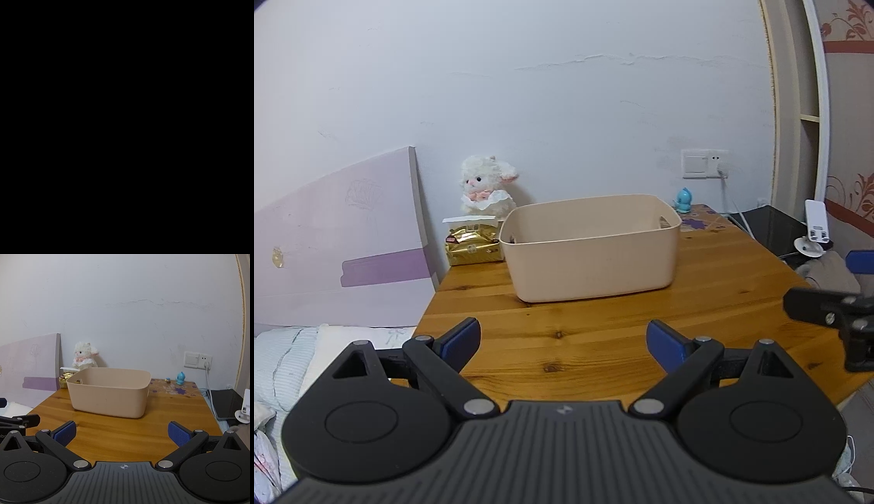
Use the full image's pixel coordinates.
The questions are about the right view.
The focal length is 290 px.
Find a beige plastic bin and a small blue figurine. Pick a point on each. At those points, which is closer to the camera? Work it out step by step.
Beige plastic bin: pixel (595, 255), depth ≈ 42.8 cm
Small blue figurine: pixel (683, 199), depth ≈ 78.1 cm
Depths: 42.8 < 78.1
Answer: beige plastic bin
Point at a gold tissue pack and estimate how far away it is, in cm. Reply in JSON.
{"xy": [473, 246], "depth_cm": 63.2}
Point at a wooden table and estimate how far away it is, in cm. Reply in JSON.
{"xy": [564, 342], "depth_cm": 39.9}
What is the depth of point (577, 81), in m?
0.693
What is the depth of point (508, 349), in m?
0.395
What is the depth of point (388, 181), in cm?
71.2
